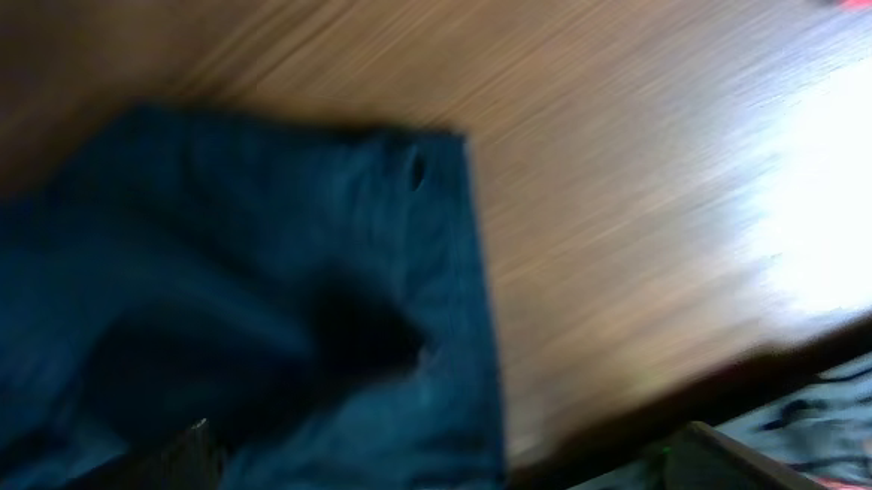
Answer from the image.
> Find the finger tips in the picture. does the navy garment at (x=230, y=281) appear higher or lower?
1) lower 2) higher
2) higher
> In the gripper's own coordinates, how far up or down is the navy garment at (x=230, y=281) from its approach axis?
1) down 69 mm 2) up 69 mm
1) down 69 mm
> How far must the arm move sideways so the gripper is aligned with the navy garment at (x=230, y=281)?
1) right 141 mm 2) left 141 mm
2) left 141 mm
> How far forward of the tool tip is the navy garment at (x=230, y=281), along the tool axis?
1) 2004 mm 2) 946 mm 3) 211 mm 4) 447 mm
3) 211 mm
